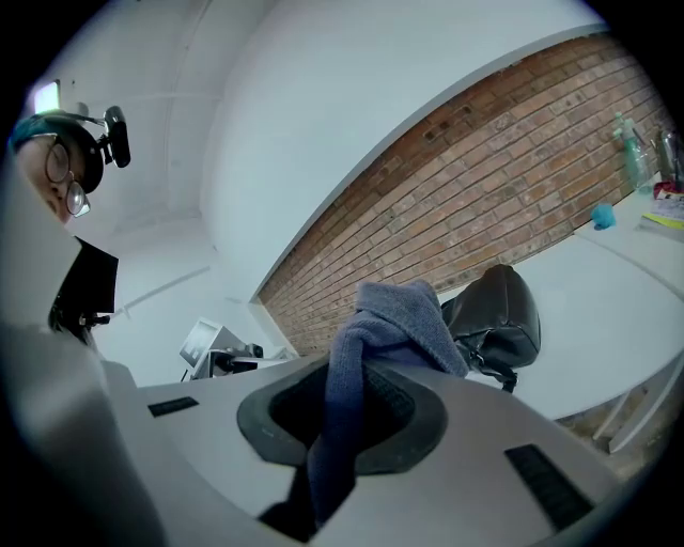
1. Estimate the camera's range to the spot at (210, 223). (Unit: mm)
About 1862 millimeters
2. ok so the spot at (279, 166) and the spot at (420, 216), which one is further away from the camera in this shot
The spot at (279, 166)
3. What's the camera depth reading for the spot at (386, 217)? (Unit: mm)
About 743 millimeters
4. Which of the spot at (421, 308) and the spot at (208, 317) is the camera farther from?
The spot at (208, 317)
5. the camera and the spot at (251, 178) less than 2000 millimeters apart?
Yes
